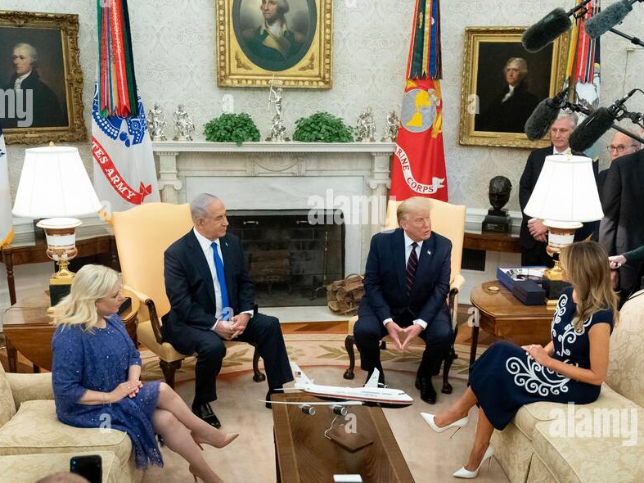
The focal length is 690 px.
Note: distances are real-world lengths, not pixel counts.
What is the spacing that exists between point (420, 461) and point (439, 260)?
1.43 meters

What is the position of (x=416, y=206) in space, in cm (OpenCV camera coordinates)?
(64, -23, 460)

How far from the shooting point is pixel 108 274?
3.31 metres

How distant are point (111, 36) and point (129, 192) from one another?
133 cm

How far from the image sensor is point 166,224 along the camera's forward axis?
16.9 feet

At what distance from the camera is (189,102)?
667 centimetres

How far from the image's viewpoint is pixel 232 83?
6602 millimetres

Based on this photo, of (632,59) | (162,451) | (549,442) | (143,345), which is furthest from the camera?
(632,59)

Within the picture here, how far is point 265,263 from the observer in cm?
692

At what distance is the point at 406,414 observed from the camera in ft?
14.8

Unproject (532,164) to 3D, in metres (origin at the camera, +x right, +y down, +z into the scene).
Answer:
(1.82, -0.66, 5.88)

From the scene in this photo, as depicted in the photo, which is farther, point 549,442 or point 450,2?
point 450,2

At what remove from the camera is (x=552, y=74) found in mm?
6415

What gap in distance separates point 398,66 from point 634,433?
4.61 meters

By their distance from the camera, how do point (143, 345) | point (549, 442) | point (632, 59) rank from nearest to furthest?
point (549, 442), point (143, 345), point (632, 59)

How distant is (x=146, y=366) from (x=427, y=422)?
7.64ft

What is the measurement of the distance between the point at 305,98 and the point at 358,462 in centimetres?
452

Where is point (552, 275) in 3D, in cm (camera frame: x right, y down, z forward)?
(156, 23, 458)

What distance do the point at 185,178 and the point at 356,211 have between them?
171 centimetres

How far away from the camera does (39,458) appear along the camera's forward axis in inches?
117

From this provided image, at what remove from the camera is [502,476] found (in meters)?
3.76

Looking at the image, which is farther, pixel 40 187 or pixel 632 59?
pixel 632 59

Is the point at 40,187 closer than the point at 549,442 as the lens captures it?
No
